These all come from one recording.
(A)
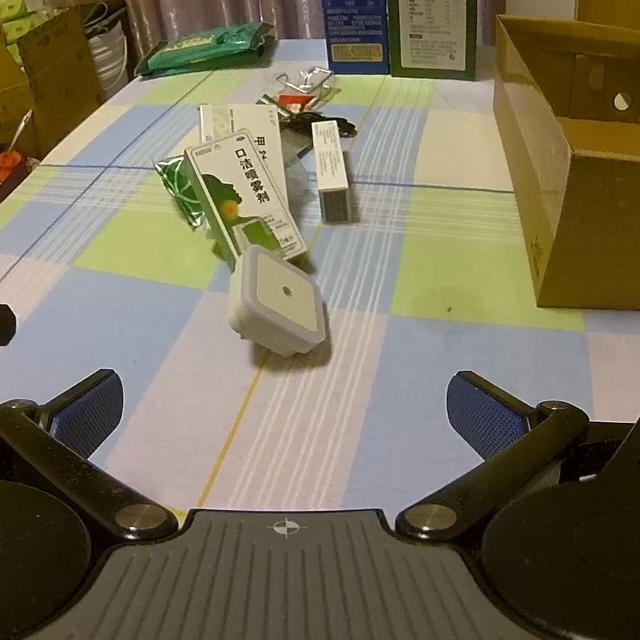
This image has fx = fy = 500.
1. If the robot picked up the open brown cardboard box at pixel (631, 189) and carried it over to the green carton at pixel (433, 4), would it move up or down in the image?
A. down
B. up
B
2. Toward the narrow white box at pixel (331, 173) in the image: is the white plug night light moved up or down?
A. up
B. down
A
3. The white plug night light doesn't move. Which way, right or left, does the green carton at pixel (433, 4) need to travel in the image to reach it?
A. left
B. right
A
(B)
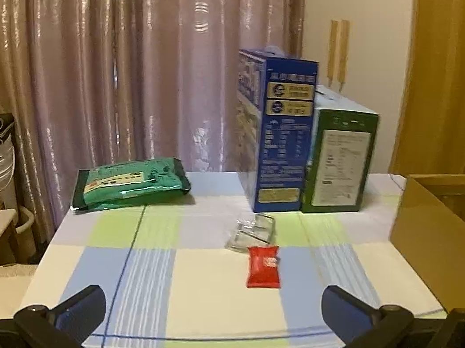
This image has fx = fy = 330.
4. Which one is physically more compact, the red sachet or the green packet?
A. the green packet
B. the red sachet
B
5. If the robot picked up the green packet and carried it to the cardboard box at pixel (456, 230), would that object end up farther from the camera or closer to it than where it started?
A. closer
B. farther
A
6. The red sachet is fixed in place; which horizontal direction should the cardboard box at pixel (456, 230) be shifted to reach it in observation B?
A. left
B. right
A
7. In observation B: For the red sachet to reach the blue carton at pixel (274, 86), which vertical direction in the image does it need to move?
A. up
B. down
A
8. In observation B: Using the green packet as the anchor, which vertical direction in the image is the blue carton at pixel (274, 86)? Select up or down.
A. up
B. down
A
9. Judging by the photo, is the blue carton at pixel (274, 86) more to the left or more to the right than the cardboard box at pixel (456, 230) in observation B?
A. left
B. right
A
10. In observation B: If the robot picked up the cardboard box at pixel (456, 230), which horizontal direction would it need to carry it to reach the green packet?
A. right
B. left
B
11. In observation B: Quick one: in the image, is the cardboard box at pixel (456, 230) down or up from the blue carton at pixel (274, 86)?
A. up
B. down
B
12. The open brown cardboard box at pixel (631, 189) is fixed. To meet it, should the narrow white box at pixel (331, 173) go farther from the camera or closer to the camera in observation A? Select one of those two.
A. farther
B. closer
B
